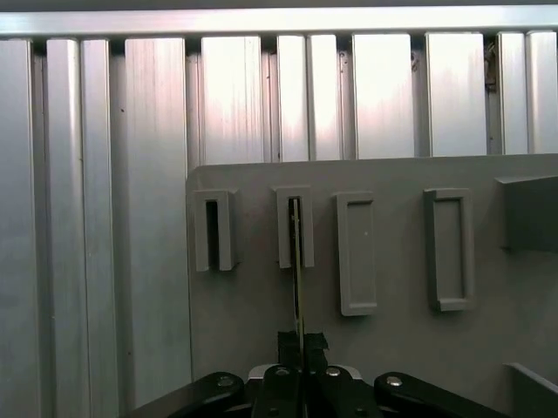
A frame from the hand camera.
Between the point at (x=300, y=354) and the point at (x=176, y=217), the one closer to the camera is the point at (x=300, y=354).
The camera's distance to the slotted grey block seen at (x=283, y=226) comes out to 15.5 cm.
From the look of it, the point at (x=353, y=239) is 16.4 cm from the camera.
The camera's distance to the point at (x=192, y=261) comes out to 17.2 cm.
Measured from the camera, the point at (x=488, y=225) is 17.4 cm away.
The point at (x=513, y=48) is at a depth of 18.3 cm.
